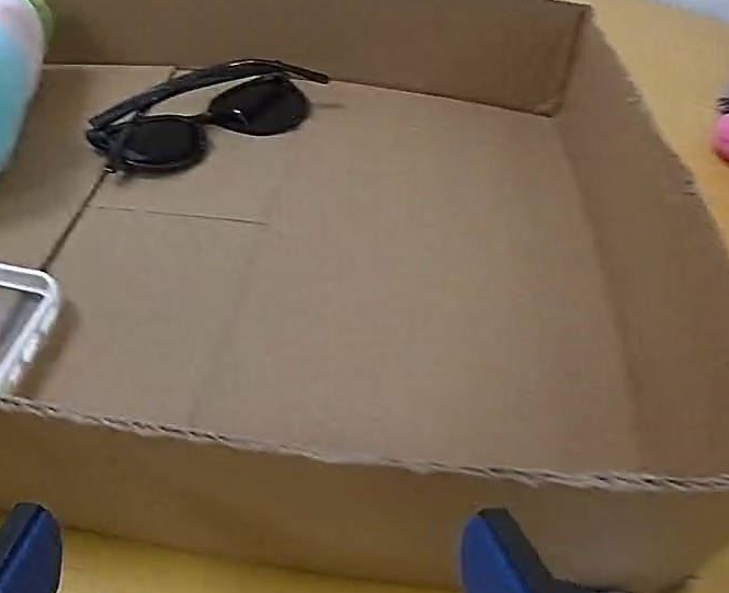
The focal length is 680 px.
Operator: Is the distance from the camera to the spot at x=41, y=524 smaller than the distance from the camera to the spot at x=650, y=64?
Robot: yep
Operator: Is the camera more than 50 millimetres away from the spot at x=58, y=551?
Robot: yep
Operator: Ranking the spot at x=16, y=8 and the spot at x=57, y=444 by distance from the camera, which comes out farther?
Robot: Of the pair the spot at x=16, y=8 and the spot at x=57, y=444, the one farther out is the spot at x=16, y=8.
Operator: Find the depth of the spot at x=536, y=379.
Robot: The depth of the spot at x=536, y=379 is 266 millimetres.
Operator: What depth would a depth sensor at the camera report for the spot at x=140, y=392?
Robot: From where the picture was taken, the spot at x=140, y=392 is about 237 millimetres away.
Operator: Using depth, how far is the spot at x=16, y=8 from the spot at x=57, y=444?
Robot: Measured in 3D, the distance from the spot at x=16, y=8 to the spot at x=57, y=444 is 308 millimetres.
